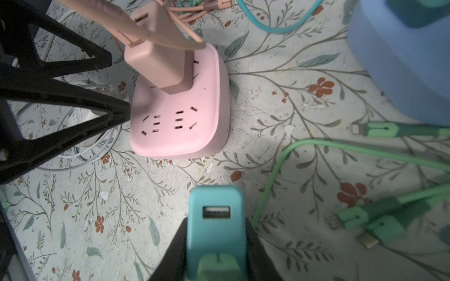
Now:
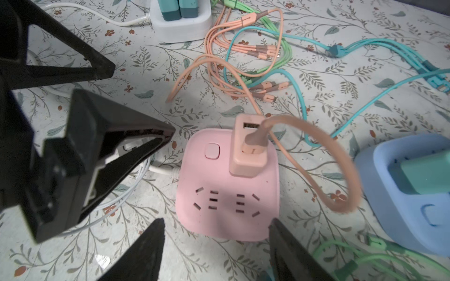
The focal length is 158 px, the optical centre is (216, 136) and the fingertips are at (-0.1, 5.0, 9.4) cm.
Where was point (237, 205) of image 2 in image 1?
[176, 122]
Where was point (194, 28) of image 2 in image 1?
out of view
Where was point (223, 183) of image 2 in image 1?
[164, 105]
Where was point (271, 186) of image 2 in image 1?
[209, 92]
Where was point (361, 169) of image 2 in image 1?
[351, 32]
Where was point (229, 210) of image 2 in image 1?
[169, 128]
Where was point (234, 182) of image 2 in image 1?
[173, 101]
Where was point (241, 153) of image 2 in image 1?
[129, 49]
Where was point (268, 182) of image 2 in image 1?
[206, 88]
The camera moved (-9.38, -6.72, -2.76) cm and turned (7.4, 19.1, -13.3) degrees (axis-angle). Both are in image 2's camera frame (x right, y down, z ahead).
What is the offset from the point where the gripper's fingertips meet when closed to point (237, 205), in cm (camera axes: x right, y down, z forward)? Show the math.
Match in image 1: (176, 122)
Lens distortion: small
Corrected for the turn = (176, 122) rotated by (-7.4, -19.1, 13.3) degrees = (116, 125)
Shift in x = 116 − 237 = -121 px
Pixels from centre = 116 − 216 = -100 px
Depth = (focal length × move right − pixels from centre × move ahead) / shift = (158 × (-9.38) − (-100) × (-2.76)) / (-121) = (-1482.04 − 276) / (-121) = -1758.04 / (-121) = 14.5 cm
Right of the camera ≈ 1.9 cm
Down from the camera ≈ 5.9 cm
Offset = (right, down, depth) − fingertips = (1.9, 5.9, 14.5) − (-0.1, 5.0, 9.4) = (2.0, 0.9, 5.1) cm
Between the fingers? no
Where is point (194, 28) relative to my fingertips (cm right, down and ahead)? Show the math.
Match in image 1: out of view, so can't triangulate
Estimated depth ≈ 24.7 cm
Right of the camera ≈ -3.4 cm
Down from the camera ≈ -15.9 cm
Offset = (right, down, depth) − fingertips = (-3.4, -15.9, 24.7) − (-0.1, 5.0, 9.4) = (-3.3, -20.9, 15.3) cm
Between the fingers? no
